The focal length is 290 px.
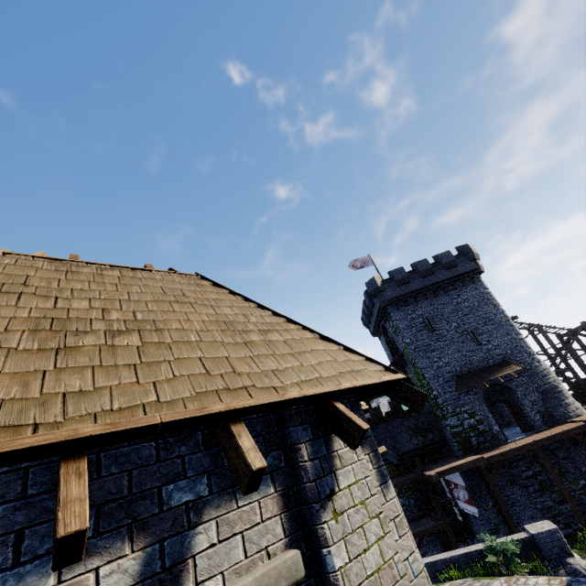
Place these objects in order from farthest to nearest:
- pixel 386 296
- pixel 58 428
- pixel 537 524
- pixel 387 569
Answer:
pixel 386 296 → pixel 537 524 → pixel 387 569 → pixel 58 428

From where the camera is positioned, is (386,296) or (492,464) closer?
(492,464)

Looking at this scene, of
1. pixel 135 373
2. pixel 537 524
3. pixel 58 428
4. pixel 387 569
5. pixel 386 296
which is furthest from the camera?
pixel 386 296

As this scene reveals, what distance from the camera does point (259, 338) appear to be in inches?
169

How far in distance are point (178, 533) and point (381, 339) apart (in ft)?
120

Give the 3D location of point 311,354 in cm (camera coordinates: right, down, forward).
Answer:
(28, 92, 435)

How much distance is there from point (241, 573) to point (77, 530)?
1589 mm

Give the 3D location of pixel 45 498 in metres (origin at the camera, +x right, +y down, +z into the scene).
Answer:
(-1.80, 1.49, 2.12)

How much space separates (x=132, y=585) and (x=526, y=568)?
13929 millimetres

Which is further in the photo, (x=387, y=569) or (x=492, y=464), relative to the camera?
(x=492, y=464)

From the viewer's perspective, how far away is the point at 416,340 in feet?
90.8

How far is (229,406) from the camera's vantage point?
107 inches

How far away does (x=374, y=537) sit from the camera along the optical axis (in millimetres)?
3156

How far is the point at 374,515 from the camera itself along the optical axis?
10.8 feet

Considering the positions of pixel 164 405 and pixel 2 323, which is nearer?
pixel 164 405

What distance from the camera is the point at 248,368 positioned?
3.44 metres

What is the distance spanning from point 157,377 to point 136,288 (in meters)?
2.22

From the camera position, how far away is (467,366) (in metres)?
26.0

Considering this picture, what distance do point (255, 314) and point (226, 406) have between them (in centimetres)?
248

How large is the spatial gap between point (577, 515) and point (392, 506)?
82.3 feet

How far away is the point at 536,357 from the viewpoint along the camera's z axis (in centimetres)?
2542

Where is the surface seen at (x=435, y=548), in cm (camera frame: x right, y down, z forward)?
(1104, 1977, 2272)

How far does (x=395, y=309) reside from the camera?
2936 centimetres
